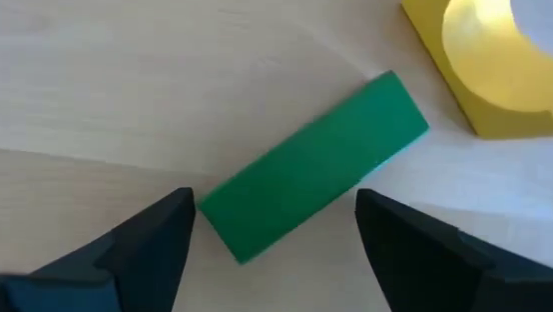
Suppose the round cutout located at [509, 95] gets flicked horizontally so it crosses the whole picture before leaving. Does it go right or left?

Left

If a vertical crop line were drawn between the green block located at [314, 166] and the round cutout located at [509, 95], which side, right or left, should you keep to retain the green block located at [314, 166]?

Left

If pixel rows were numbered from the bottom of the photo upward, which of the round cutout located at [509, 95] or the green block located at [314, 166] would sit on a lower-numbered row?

The green block

